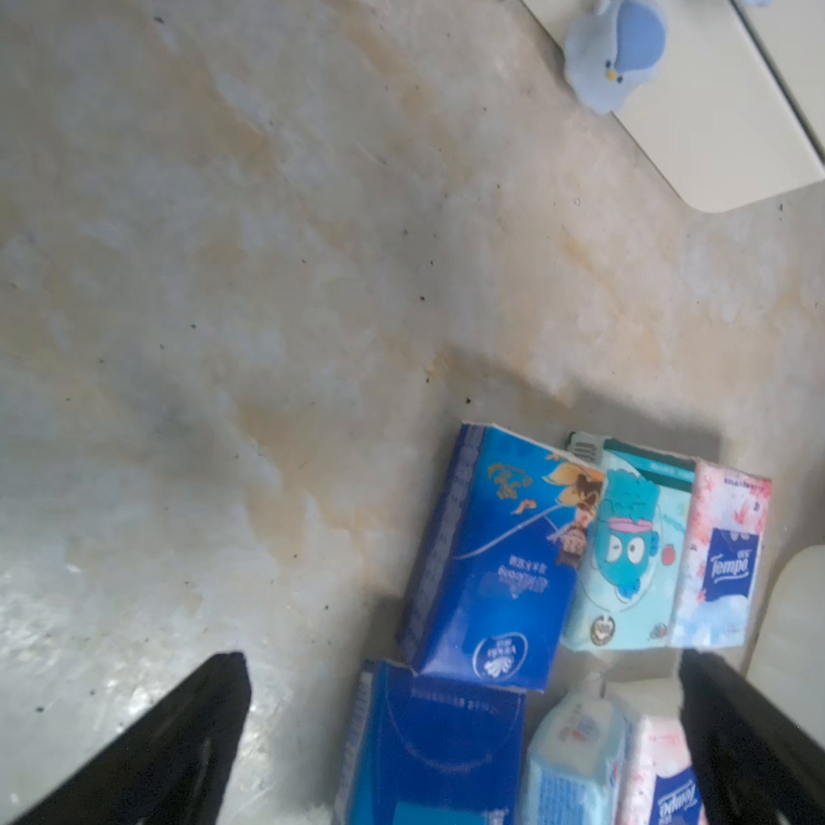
axial distance tip to the blue packet @ (518, 502) ... 2.2 inches
lateral gap to the blue packet @ (518, 502) ... Right by 0.5 inches
